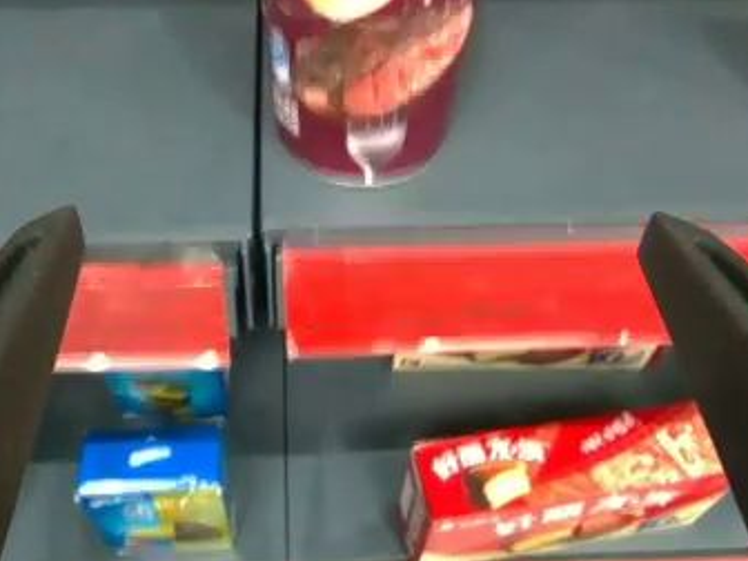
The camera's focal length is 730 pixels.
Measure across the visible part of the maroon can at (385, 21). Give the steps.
Physical size ≈ 6.1 cm
Edges: (266, 21), (473, 21)
Size in the image = 473 − 266 = 207 px
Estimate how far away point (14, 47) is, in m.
0.306
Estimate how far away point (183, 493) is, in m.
0.455
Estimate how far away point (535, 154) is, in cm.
25.9
